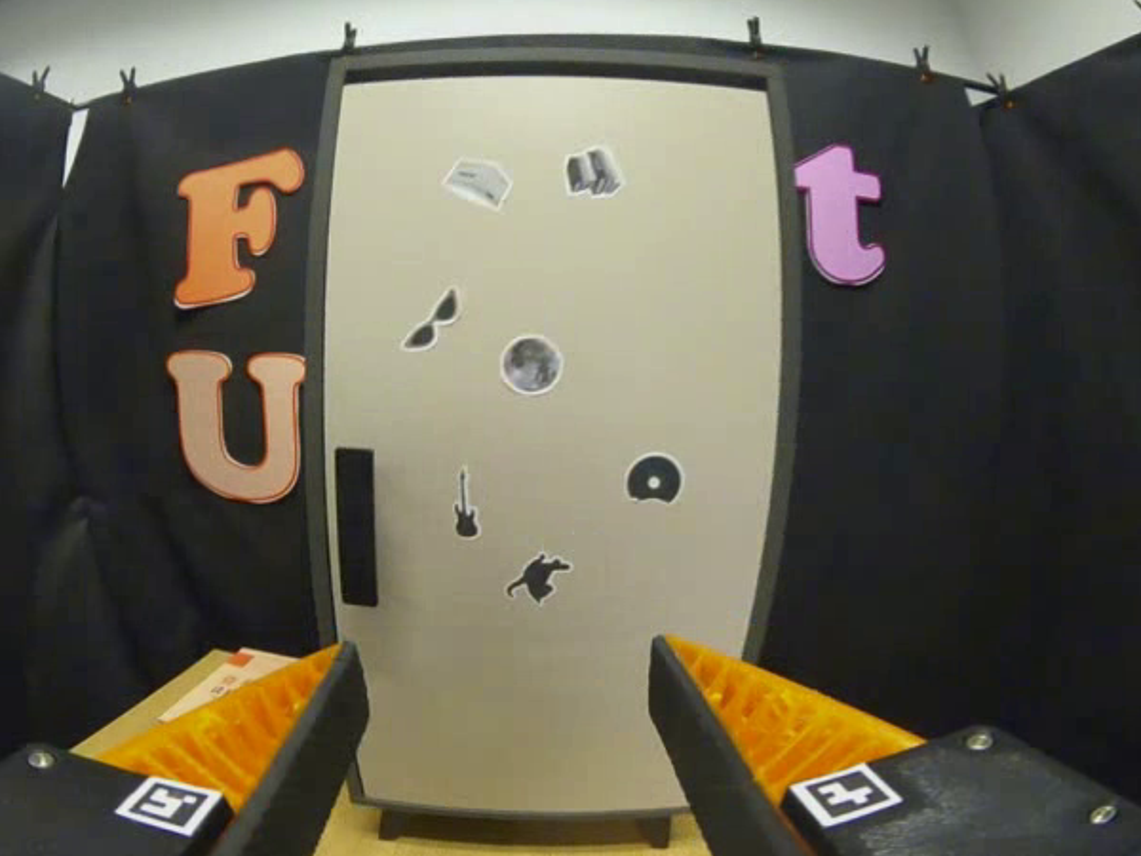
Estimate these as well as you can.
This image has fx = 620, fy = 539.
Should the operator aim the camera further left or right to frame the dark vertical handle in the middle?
left

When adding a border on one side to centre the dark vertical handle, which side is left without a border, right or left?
right

